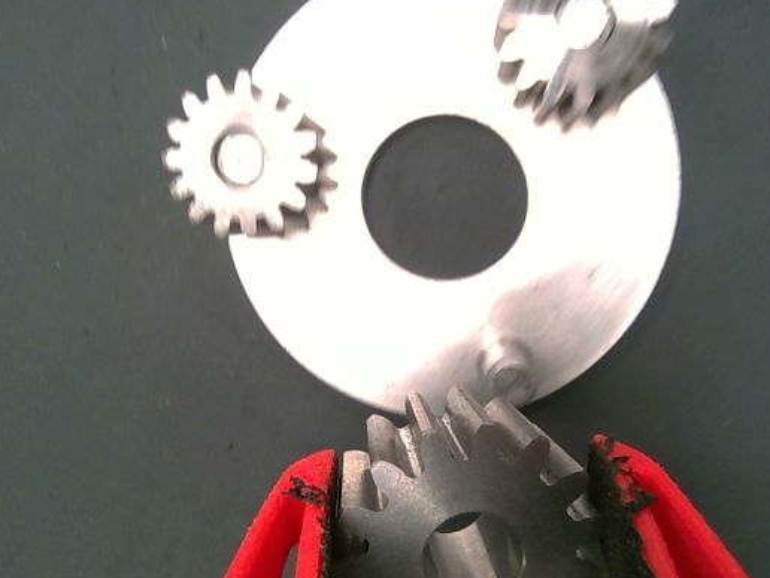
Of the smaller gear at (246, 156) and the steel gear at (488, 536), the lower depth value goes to the steel gear.
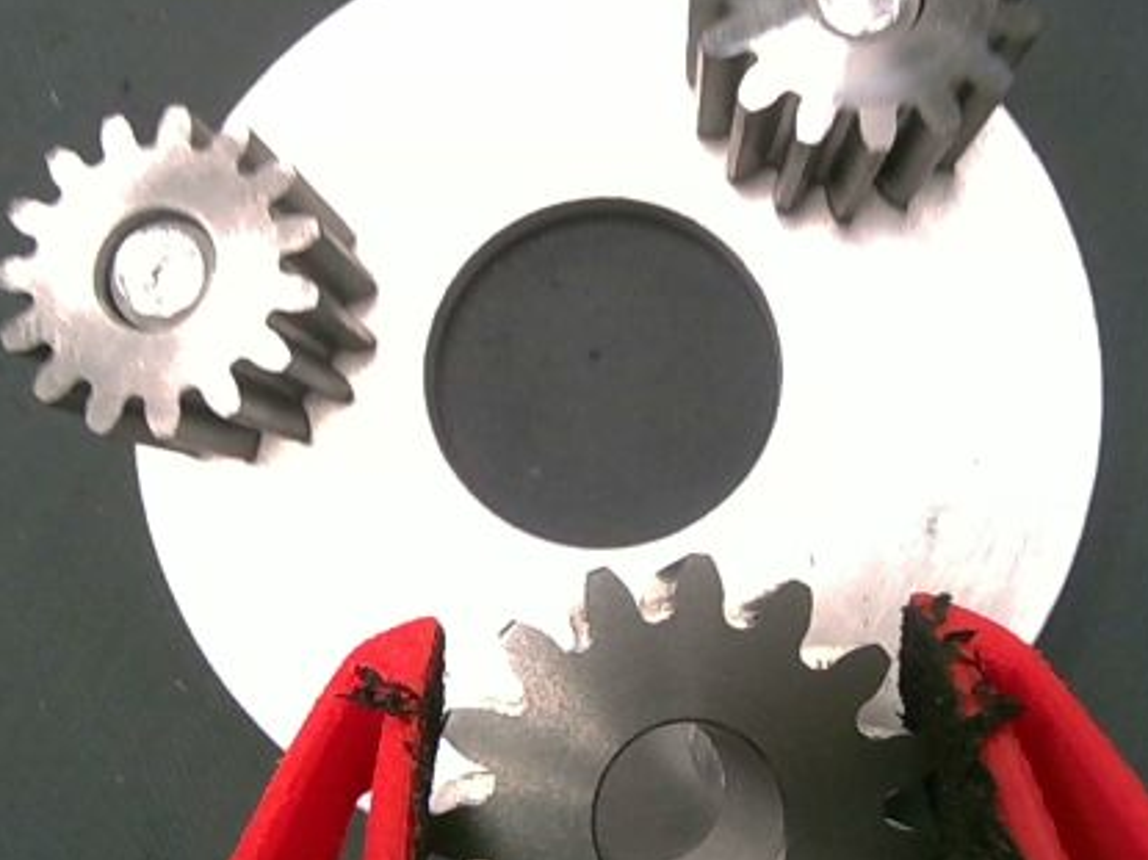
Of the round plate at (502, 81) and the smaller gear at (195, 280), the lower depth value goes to the smaller gear.
